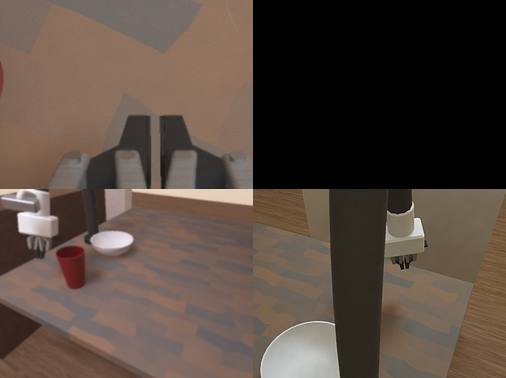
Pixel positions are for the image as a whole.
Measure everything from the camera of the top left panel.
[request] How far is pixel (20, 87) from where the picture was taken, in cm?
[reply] 23.4 cm or so.
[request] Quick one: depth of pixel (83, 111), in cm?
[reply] Estimated at 24.0 cm.
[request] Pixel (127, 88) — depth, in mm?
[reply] Looks like 239 mm.
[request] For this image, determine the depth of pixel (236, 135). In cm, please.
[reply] Roughly 25.2 cm from the viewpoint.
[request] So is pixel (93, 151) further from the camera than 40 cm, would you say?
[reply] no
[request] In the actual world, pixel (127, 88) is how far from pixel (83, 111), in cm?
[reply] It comes to 2.7 cm.
